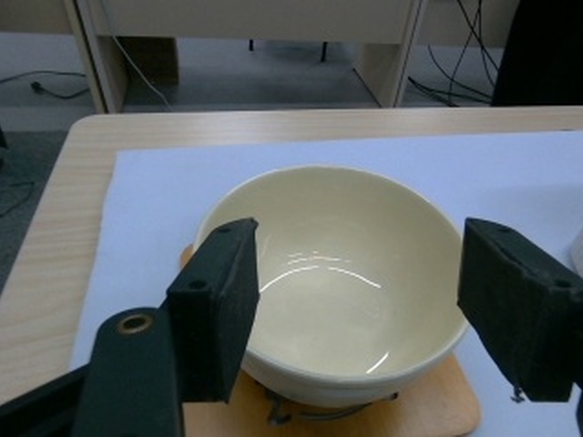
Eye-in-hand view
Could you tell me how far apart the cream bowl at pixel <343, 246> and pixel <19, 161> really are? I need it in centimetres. Approximately 151.4 centimetres.
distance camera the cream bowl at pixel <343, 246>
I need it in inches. Looks like 9.0 inches.
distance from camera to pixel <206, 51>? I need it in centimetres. About 223.1 centimetres.
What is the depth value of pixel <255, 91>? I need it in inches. About 75.8 inches.
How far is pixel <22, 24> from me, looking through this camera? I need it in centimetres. The camera is 136.7 centimetres from pixel <22, 24>.
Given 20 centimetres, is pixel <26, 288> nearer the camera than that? no
